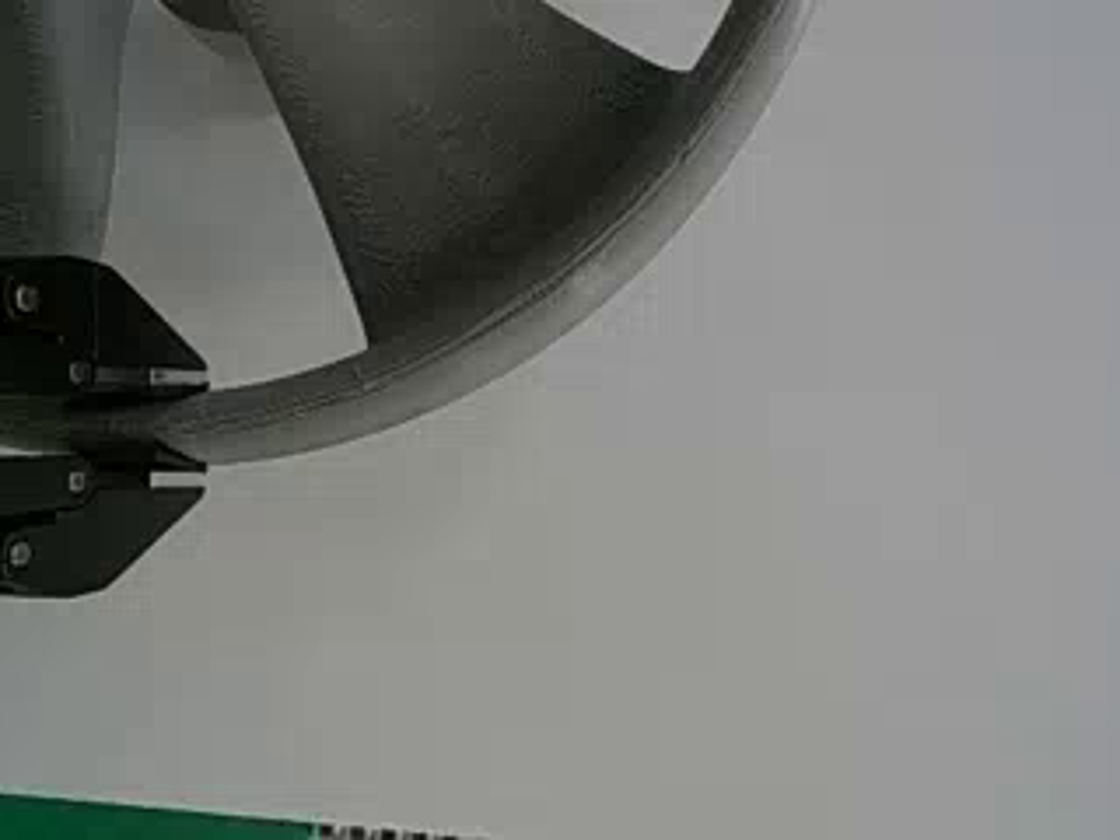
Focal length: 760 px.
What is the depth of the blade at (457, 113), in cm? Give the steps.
Actual size ≈ 6.9 cm
Edge pixels: (313, 174), (616, 47)
Size in pixels = √((616 - 313)² + (174 - 47)²) = 329 px
Depth = focal length × actual size / size in pixels = 760 × 6.9 / 329 = 15.9 cm
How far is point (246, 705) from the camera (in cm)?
28.4
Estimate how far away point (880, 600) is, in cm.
27.5
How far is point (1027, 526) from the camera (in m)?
0.273
